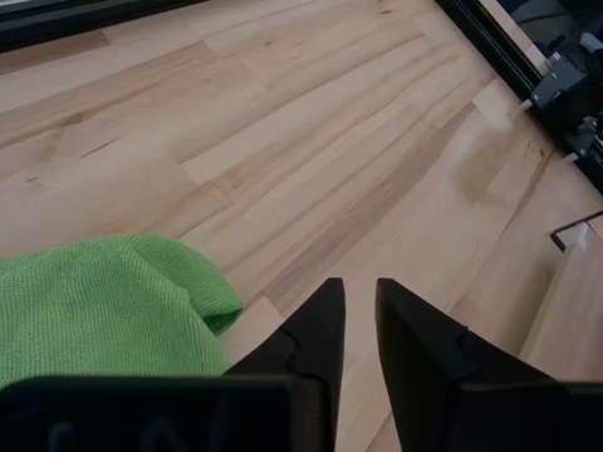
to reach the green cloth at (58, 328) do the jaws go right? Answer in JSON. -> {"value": false}
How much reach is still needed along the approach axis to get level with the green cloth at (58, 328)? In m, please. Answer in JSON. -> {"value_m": 0.08}
